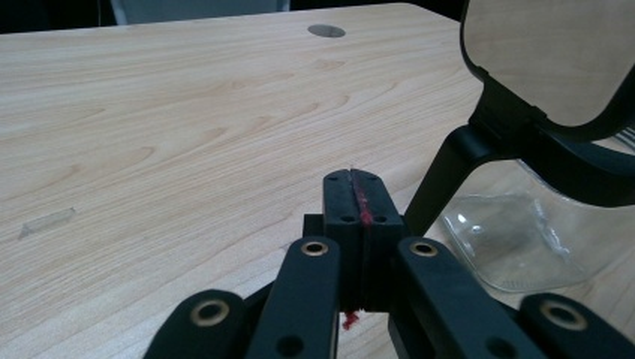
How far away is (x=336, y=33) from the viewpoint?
0.415 m

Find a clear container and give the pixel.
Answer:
(517, 247)

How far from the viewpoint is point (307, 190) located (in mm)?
199

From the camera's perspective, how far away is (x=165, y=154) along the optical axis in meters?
0.209

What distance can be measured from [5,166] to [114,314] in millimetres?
126

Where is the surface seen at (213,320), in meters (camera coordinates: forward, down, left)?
(0.054, 0.024, 0.018)

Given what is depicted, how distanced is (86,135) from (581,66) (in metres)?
0.257

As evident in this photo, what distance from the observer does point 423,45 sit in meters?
0.420

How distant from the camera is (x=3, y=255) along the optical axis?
5.76 inches

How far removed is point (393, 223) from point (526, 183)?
19.8 cm

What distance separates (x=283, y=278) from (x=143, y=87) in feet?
0.866

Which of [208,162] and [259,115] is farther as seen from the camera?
[259,115]

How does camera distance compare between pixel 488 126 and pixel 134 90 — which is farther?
pixel 134 90

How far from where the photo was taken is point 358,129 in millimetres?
256

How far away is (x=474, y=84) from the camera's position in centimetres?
34.7

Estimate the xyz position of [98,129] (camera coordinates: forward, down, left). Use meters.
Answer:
(0.219, -0.034, 0.149)

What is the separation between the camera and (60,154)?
198mm

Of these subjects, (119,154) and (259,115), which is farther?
(259,115)
